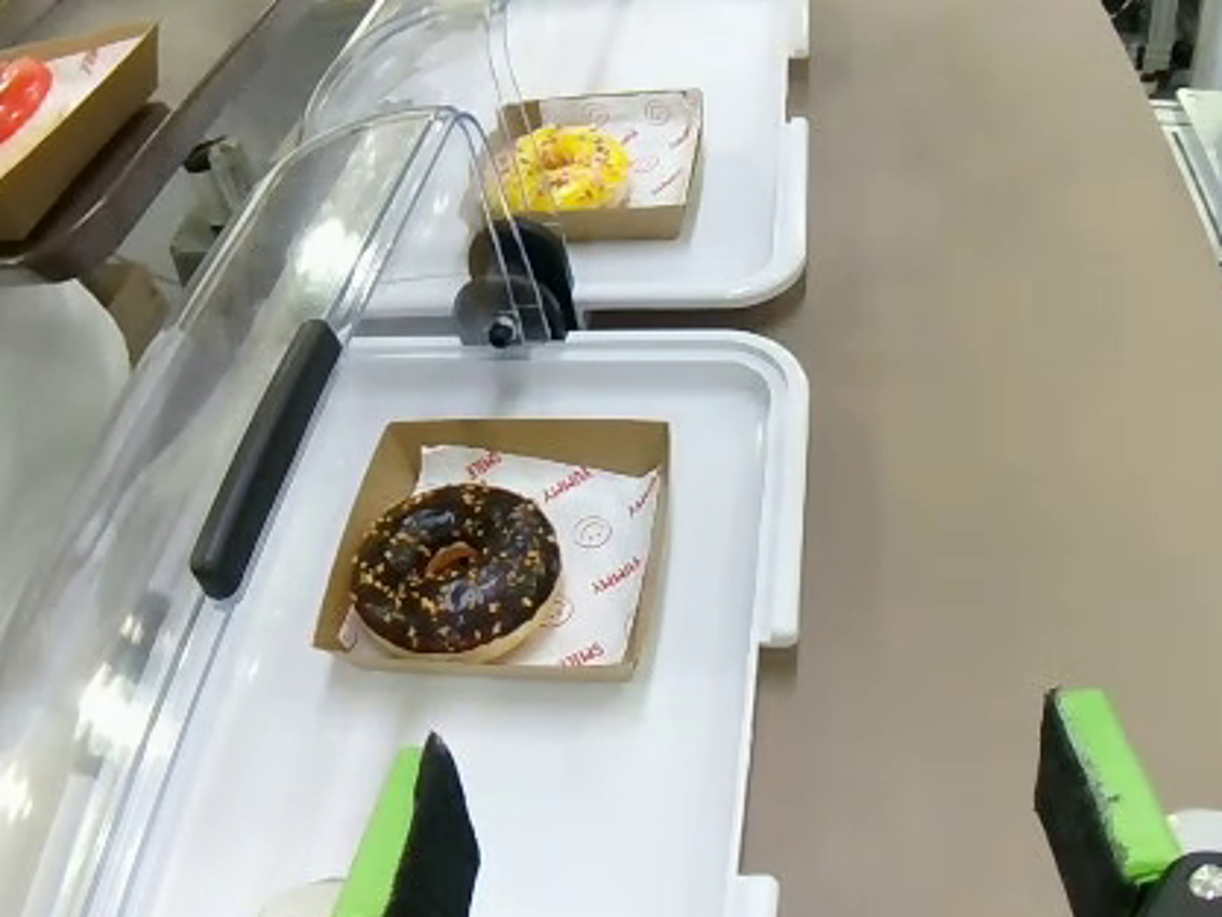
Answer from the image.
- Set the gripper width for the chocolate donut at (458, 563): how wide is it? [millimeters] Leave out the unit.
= 90
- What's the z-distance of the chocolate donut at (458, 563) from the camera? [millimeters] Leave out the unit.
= 452
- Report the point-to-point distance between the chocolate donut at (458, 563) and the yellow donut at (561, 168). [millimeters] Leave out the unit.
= 300
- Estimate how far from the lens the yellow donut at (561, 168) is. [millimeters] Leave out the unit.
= 652
